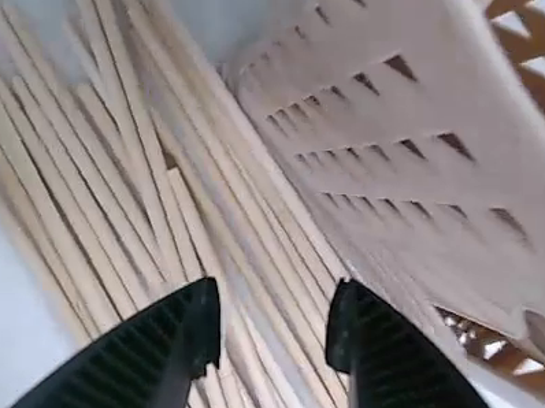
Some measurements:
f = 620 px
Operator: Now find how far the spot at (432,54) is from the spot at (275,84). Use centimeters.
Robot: 8.3 centimetres.
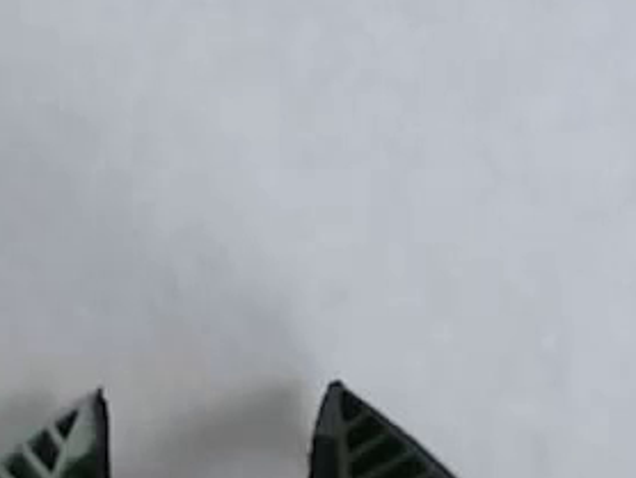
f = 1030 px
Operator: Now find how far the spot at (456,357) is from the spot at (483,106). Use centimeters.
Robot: 3.3 centimetres.
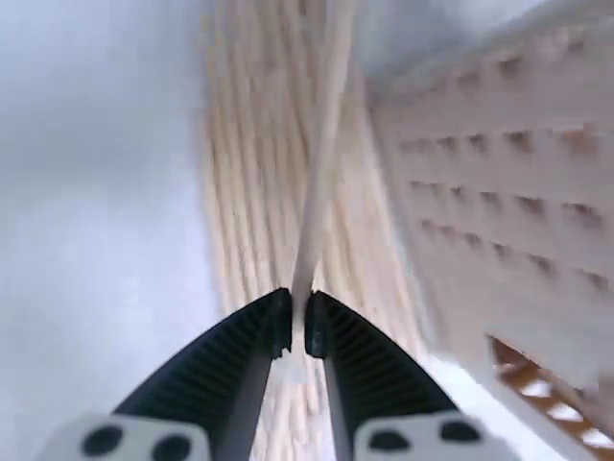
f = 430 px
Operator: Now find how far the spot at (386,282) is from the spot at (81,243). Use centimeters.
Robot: 13.0 centimetres.
